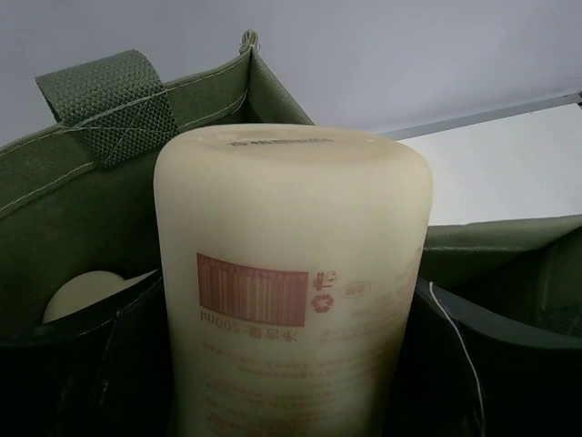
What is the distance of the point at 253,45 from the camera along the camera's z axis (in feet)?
0.53

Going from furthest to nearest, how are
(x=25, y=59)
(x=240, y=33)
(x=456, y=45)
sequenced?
(x=456, y=45) → (x=240, y=33) → (x=25, y=59)

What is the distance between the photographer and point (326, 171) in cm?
7.0

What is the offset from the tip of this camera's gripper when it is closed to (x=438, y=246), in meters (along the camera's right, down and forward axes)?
(0.068, -0.008, 0.009)

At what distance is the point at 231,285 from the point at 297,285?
0.01m

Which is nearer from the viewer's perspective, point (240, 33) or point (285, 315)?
point (285, 315)

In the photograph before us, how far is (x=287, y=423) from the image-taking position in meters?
0.08

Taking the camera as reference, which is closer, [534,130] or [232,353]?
[232,353]

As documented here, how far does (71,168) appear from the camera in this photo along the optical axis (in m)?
0.14

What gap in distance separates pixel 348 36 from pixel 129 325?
36.8 cm

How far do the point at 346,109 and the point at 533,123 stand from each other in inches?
15.38

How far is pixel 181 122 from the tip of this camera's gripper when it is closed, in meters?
0.08

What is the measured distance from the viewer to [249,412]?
82mm

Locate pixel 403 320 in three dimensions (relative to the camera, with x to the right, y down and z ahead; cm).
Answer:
(2.7, 2.4, 8.6)

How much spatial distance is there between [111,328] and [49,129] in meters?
0.09

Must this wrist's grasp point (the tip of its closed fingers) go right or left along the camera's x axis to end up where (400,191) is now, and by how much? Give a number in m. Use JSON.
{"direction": "right", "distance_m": 0.025}

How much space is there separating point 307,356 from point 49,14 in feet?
0.98

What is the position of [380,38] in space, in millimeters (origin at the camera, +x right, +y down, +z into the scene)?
(96, -199, 382)

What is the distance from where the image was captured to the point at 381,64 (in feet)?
1.37

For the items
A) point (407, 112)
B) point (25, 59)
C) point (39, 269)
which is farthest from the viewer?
point (407, 112)

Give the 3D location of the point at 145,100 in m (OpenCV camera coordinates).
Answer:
(-0.058, -0.048, 0.139)

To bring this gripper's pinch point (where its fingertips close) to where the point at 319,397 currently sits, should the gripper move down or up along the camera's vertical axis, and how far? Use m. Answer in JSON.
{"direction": "down", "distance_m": 0.021}

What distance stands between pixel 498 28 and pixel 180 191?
514 millimetres

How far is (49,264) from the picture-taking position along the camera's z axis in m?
0.17

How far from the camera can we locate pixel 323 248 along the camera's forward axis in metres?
0.07

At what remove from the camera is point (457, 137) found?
581mm
